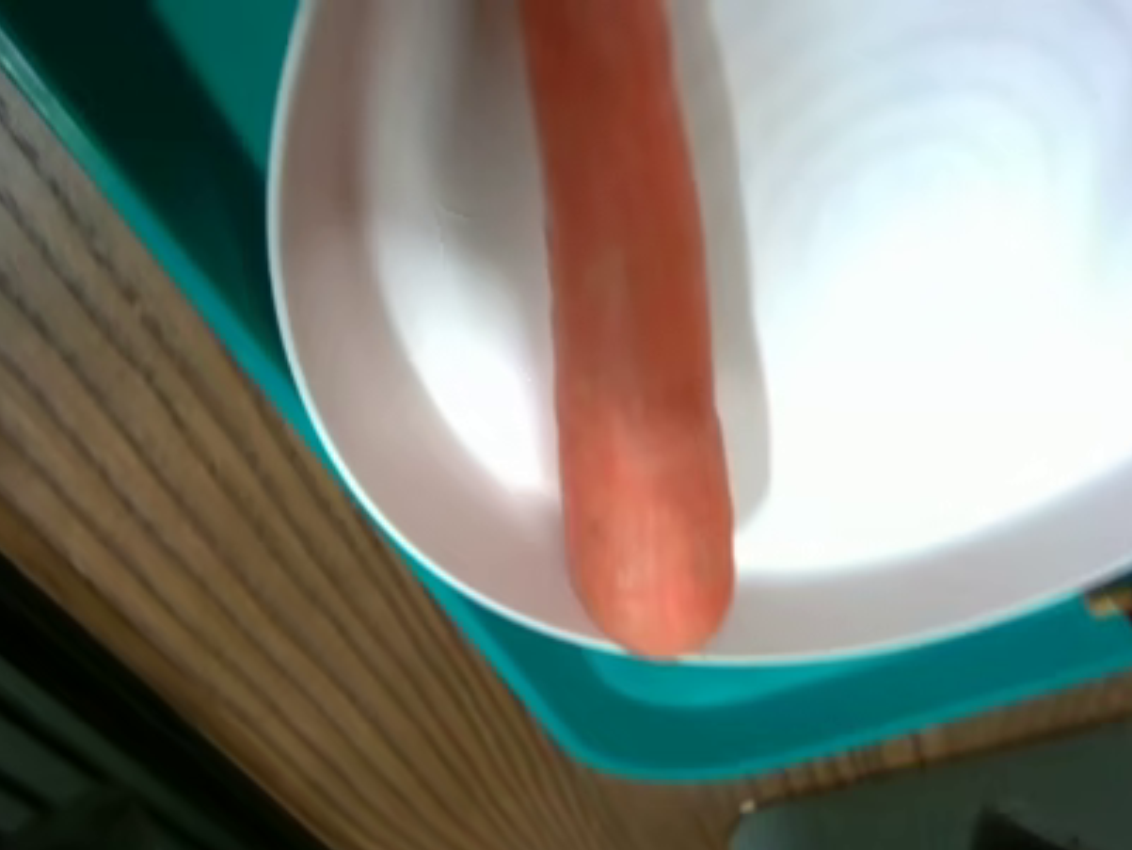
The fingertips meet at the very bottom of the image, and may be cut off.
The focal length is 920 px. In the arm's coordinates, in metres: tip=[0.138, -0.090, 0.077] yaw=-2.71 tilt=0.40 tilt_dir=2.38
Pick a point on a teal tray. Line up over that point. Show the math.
Teal tray: pixel (148, 74)
Where the gripper would land: (480, 345)
Gap right in the picture ≈ -0.039 m
Gap up in the picture ≈ 0.048 m
Picture right, in the arm's axes = (cos(yaw), sin(yaw)) = (cos(-2.71), sin(-2.71)) = (-0.908, -0.418)
Picture up, in the arm's axes = (-sin(yaw), cos(yaw)) = (0.418, -0.908)
Move = gap right × picture right + gap up × picture up = -0.039 × (-0.908, -0.418) + 0.048 × (0.418, -0.908) = (0.055, -0.027) m
New position = tip + move = (0.138, -0.090) + (0.055, -0.027) = (0.193, -0.117) m
Distance to move = √(0.055² + (-0.027)²) = 0.061 m
Lined up already (within 0.02 m)? 0.061 ≥ 0.02, so no
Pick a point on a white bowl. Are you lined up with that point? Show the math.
White bowl: pixel (1082, 216)
Where the gripper would land: (480, 345)
Gap right in the picture ≈ 0.099 m
Gap up in the picture ≈ 0.017 m
Picture right, in the arm's axes = (cos(yaw), sin(yaw)) = (cos(-2.71), sin(-2.71)) = (-0.908, -0.418)
Picture up, in the arm's axes = (-sin(yaw), cos(yaw)) = (0.418, -0.908)
Move = gap right × picture right + gap up × picture up = 0.099 × (-0.908, -0.418) + 0.017 × (0.418, -0.908) = (-0.083, -0.057) m
New position = tip + move = (0.138, -0.090) + (-0.083, -0.057) = (0.055, -0.147) m
Distance to move = √((-0.083)² + (-0.057)²) = 0.101 m
Lined up (within 0.02 m)? 0.101 ≥ 0.02, so no
